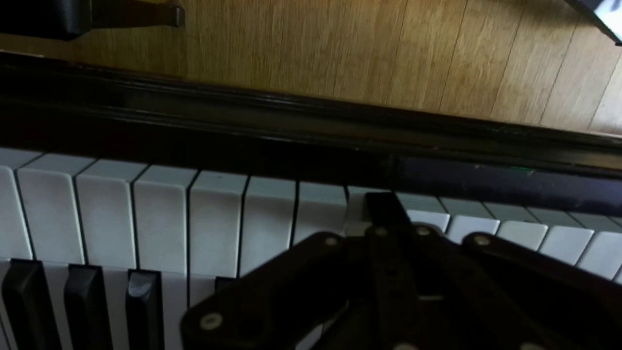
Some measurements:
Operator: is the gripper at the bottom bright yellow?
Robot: no, it's black
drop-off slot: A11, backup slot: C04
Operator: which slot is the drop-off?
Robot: The drop-off slot is A11.
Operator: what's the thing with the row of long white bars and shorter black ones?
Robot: It's a piano-style keyboard.
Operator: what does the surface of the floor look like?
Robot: It's brown wood with a visible grain and thin lines between the strips.
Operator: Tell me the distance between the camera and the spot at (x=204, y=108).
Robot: It's about 17.9 cm away.
